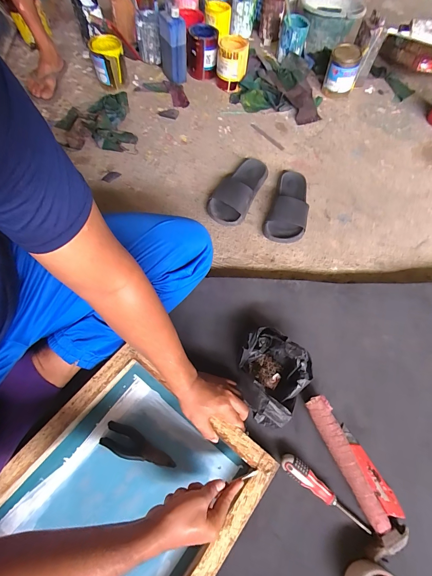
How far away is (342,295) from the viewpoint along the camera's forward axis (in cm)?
72.0

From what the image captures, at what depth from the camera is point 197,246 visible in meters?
0.592

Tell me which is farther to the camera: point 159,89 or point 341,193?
point 159,89

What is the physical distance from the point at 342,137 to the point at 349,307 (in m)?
0.689

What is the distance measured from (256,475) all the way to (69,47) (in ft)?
4.656

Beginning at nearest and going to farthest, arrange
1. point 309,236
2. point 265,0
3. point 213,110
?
point 309,236, point 213,110, point 265,0

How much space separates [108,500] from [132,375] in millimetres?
216

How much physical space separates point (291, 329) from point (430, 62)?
1.016 metres

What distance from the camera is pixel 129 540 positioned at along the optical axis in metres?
0.369

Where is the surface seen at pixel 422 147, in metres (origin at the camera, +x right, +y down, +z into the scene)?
(0.734, -0.499, 1.031)

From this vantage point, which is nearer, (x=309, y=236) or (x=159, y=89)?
(x=309, y=236)

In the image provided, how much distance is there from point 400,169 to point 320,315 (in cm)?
67.3

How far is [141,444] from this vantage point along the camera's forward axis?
1.801 feet

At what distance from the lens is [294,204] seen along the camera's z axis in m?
0.795

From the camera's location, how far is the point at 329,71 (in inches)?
42.27

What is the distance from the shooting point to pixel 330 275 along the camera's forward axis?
0.793m

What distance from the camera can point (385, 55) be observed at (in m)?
1.182

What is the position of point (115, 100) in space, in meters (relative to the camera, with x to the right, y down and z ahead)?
(-0.320, -0.597, 0.926)

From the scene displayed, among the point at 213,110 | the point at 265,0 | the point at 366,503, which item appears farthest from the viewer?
the point at 265,0

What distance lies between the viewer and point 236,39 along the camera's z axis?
3.237 feet

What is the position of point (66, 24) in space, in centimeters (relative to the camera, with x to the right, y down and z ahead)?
(-54.8, -96.5, 106.2)

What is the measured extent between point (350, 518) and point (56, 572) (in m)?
0.466
